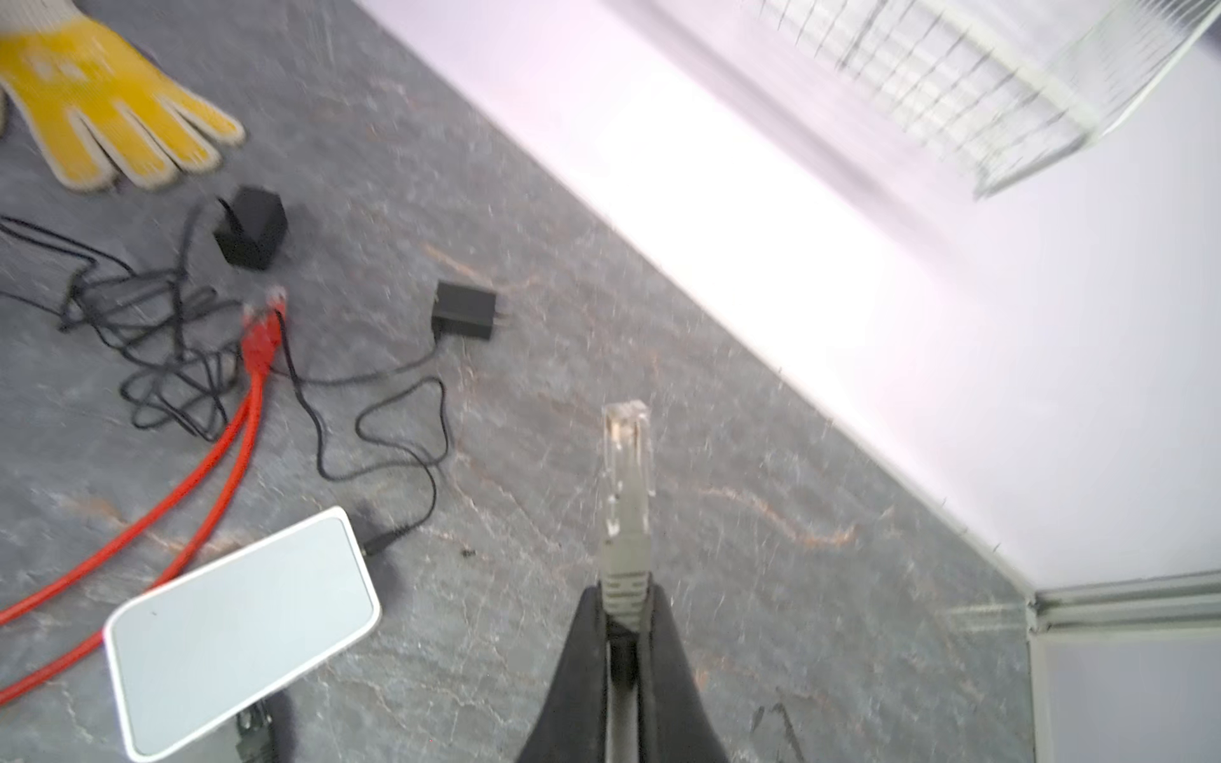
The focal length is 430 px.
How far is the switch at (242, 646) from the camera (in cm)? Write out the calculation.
Physical span ≈ 7.2 cm
Opposite edges: (204, 566), (266, 697)
Span in pixels = √((266 − 204)² + (697 − 566)²) = 145 px
Depth = focal length × physical span ÷ span in pixels = 430 × 7.2 ÷ 145 = 21.4 cm
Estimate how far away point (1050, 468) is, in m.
0.43
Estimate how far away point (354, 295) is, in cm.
35.4
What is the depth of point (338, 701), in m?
0.24
